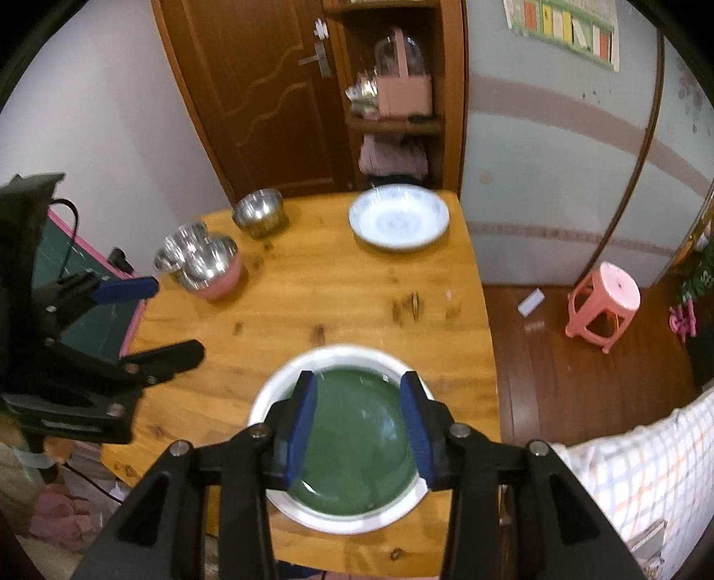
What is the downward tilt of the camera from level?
Around 52°.
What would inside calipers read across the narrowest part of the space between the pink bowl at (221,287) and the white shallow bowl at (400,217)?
Around 19.7 centimetres.
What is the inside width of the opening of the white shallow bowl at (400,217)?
Around 16.6 centimetres.
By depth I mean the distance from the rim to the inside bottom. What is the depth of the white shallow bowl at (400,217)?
Around 2.4 centimetres.
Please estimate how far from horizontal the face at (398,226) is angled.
Around 1°.
